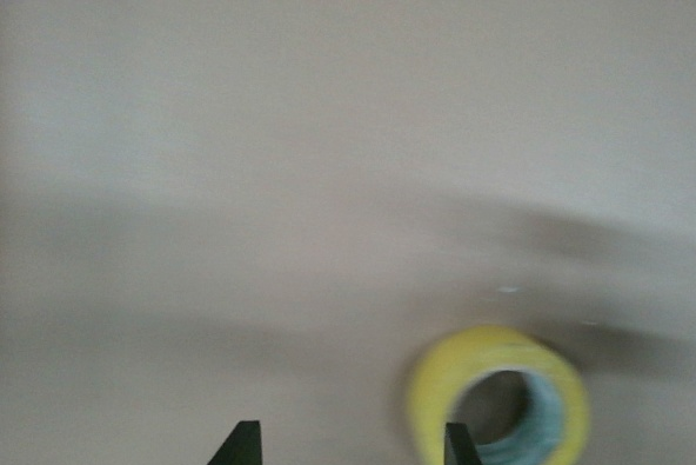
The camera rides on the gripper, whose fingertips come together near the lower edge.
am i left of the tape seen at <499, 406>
Yes.
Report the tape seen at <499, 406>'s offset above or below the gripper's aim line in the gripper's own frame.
Down: 3.7 cm.
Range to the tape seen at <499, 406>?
32.6 cm.
